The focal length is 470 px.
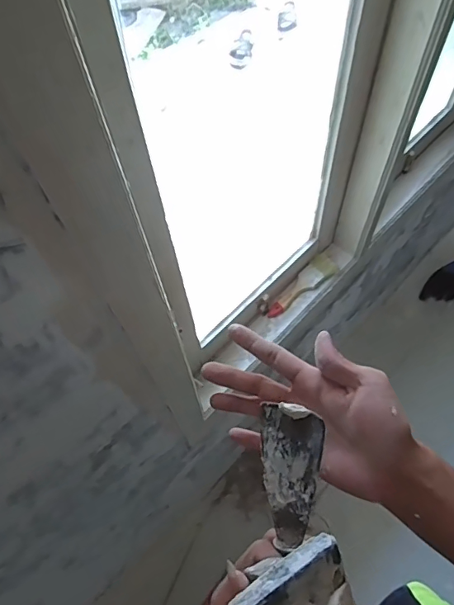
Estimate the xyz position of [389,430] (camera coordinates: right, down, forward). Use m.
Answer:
(0.119, 0.094, 0.329)

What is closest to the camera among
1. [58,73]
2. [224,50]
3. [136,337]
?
[58,73]

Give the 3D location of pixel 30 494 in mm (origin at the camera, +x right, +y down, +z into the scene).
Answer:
(-218, 216, 521)

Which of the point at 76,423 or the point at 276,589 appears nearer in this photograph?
the point at 276,589

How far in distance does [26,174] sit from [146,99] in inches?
83.23

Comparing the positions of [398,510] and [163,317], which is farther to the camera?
[163,317]

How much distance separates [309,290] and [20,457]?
2.248 feet

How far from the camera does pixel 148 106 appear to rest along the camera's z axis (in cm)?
219.4

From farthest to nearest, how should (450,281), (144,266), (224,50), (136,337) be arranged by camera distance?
(224,50) → (450,281) → (136,337) → (144,266)

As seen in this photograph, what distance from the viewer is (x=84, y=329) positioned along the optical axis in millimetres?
415

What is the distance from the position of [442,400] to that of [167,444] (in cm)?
124.9

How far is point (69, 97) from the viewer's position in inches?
10.91

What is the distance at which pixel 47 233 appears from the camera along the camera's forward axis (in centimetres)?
32.0

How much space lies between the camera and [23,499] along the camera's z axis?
515 mm

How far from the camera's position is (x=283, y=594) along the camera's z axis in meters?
0.24

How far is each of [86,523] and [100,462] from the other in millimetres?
150

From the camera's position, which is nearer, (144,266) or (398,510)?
(398,510)

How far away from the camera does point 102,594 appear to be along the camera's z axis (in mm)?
1100

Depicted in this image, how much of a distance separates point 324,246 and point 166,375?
57.8 centimetres

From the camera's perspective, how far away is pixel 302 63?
2.23 m

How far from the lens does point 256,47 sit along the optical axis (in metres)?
2.43

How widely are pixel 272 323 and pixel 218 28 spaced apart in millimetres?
2076

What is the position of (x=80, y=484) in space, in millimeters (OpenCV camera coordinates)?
(-196, 248, 627)
